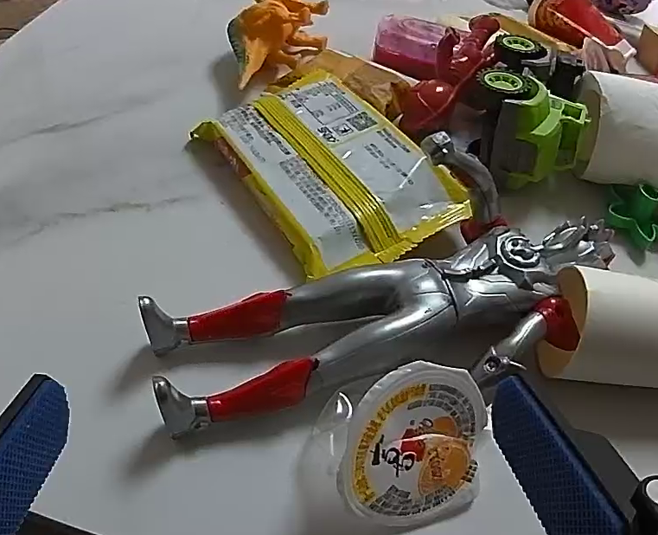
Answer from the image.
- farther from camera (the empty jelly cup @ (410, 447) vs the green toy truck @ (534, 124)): the green toy truck
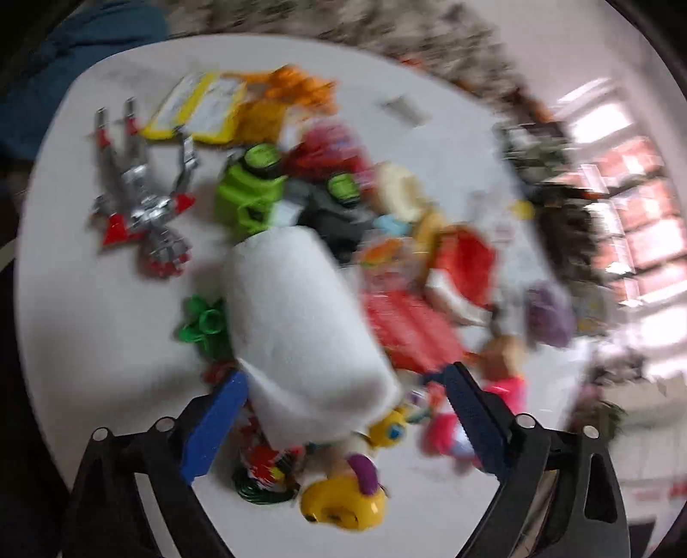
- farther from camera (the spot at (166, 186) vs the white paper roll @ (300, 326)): the spot at (166, 186)
